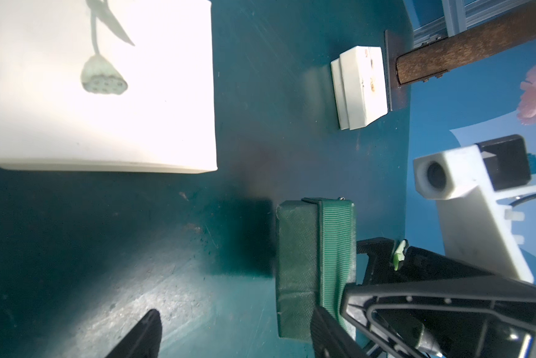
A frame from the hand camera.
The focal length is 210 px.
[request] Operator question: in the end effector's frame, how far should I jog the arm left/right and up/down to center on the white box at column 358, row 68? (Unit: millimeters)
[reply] Right 143 millimeters, then up 96 millimeters
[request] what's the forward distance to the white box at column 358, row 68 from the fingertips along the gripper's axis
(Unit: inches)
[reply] 8.5 inches
